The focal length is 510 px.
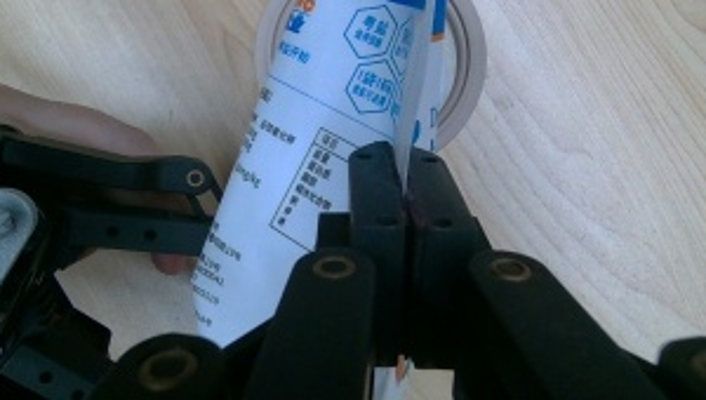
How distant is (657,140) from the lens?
0.879 ft

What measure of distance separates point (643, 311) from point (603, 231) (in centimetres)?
4.7

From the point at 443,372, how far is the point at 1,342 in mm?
197

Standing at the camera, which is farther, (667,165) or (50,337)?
(667,165)

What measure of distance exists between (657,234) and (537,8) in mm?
134

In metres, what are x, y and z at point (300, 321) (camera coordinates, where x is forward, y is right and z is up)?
(0.063, -0.006, -0.015)

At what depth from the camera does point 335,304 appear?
66 millimetres

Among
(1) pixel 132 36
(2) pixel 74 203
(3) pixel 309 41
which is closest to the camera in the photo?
(3) pixel 309 41

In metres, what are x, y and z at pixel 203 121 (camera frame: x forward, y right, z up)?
(0.261, -0.077, 0.041)

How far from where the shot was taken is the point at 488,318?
0.068 meters

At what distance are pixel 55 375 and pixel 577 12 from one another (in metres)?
0.278

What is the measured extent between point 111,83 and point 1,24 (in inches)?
2.58

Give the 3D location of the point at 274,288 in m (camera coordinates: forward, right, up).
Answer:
(0.141, -0.022, -0.024)

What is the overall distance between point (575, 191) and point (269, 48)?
180 mm

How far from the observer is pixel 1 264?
9.3cm

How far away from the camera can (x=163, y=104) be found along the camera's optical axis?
0.260 m

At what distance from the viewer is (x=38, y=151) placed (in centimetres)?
13.4

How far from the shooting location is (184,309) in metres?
0.264

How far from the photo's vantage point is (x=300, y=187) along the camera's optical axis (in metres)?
0.128

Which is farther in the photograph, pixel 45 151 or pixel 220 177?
pixel 220 177

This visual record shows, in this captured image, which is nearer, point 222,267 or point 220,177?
point 222,267

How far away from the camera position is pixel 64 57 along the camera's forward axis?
0.846ft

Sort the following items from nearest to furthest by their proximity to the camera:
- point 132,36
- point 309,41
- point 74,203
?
point 309,41
point 74,203
point 132,36
